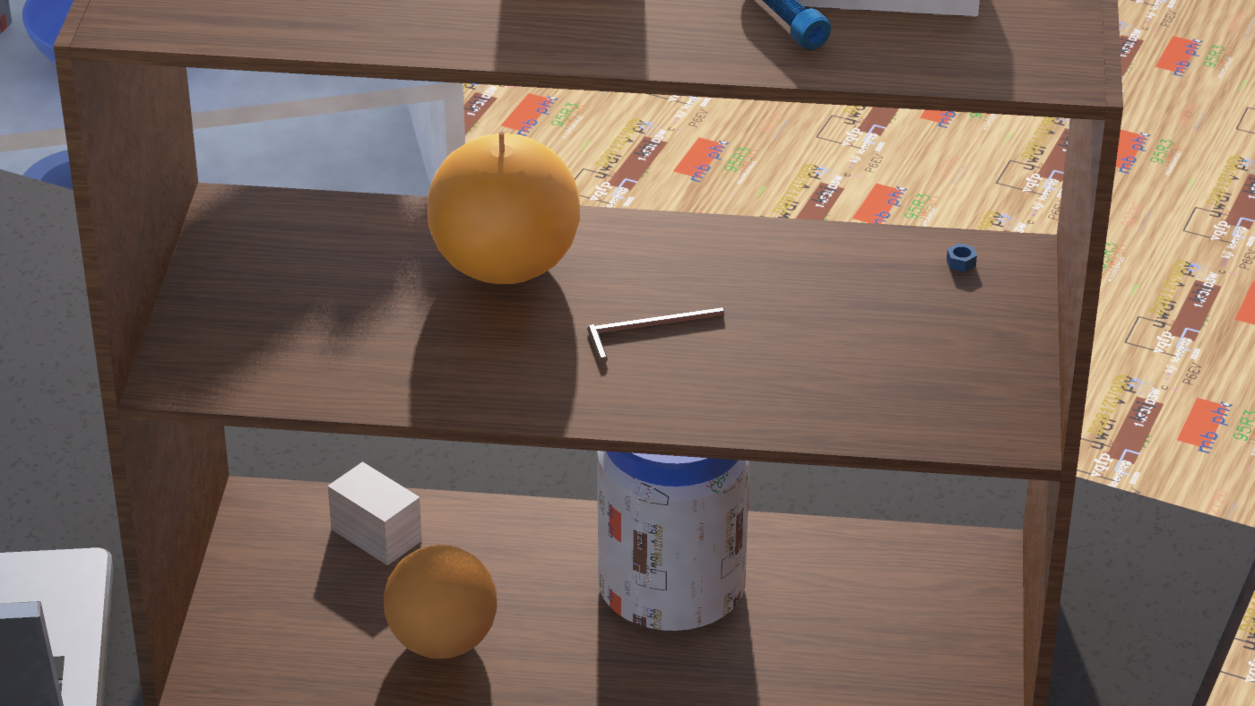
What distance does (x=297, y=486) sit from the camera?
1.621 metres

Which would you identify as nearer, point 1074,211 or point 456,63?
point 456,63

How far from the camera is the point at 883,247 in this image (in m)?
1.467

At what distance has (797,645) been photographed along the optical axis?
152.8cm

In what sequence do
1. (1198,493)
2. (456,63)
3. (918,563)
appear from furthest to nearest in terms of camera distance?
(1198,493) > (918,563) > (456,63)

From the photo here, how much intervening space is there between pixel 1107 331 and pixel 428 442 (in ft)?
5.294

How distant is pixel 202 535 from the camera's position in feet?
5.149

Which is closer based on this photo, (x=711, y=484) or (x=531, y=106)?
(x=711, y=484)

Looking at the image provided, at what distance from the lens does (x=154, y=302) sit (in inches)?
56.28

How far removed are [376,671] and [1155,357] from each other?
1748 millimetres

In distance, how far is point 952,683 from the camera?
59.37 inches

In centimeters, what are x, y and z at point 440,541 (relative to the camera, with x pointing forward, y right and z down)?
(158.8, -9.8, 9.9)

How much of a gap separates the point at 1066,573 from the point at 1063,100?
0.423 m

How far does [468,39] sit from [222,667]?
41.1 centimetres

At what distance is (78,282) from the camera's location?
1.772 meters

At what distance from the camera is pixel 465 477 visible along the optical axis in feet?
5.373

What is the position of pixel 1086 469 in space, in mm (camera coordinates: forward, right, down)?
(2984, 453, 114)
